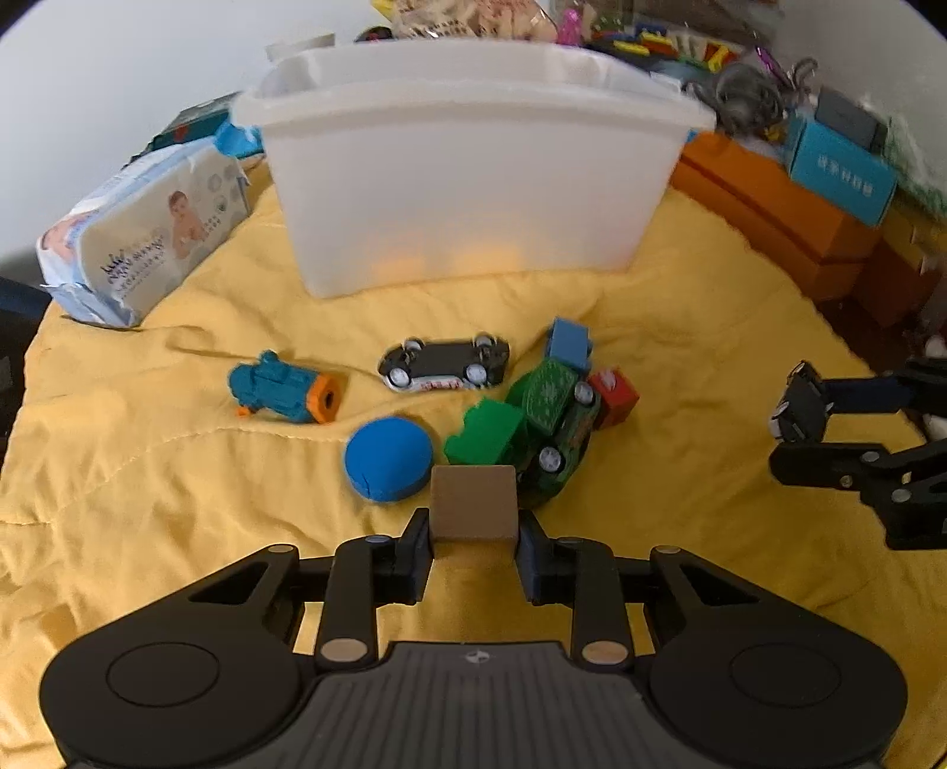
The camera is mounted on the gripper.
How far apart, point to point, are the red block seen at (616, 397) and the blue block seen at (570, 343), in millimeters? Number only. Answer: 38
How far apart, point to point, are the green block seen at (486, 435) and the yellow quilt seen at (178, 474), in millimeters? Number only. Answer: 151
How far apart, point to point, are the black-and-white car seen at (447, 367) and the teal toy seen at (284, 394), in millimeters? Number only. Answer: 80
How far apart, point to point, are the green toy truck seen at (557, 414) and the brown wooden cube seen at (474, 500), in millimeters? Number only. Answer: 71
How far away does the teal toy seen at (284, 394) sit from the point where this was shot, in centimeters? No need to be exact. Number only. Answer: 20
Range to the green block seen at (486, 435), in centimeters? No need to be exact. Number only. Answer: 17
